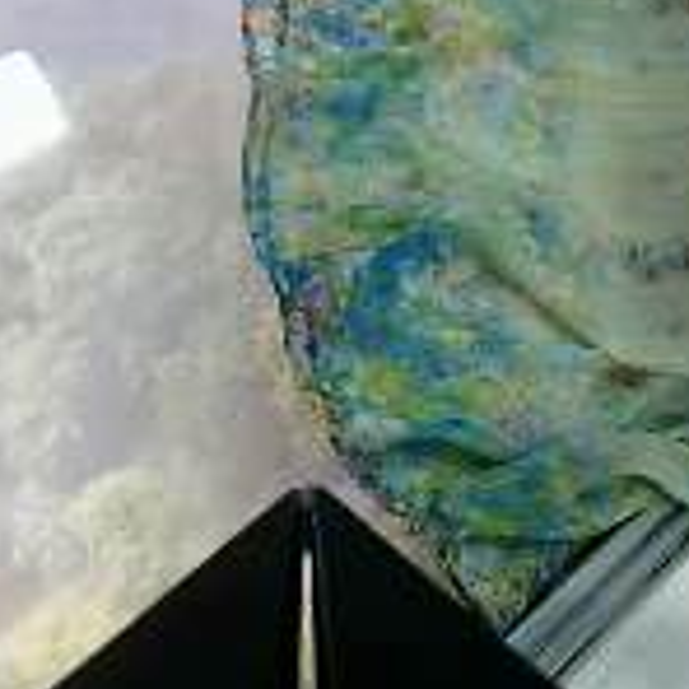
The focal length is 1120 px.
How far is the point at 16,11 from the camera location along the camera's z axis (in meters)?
0.613

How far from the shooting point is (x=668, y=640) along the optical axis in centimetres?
72.1

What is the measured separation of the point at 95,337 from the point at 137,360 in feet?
0.084

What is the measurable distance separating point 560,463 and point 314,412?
0.174 metres

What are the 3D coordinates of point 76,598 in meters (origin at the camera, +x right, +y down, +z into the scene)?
(-0.132, 0.125, 0.543)

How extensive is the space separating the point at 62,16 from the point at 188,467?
265 mm

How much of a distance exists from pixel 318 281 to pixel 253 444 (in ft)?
0.349

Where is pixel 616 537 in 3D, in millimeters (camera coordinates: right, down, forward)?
(173, 124, 723)

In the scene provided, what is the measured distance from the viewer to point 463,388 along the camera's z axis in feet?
2.271

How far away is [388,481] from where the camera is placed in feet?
2.152

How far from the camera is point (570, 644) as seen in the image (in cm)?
68.4

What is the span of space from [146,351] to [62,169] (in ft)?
0.358

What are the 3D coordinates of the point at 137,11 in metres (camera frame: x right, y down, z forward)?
(-0.121, -0.195, 0.651)

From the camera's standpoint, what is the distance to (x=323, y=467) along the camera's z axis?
2.077 feet

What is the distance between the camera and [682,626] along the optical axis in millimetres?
729

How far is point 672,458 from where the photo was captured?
745 mm

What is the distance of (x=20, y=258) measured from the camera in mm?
575

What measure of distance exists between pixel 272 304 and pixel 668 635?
1.091ft
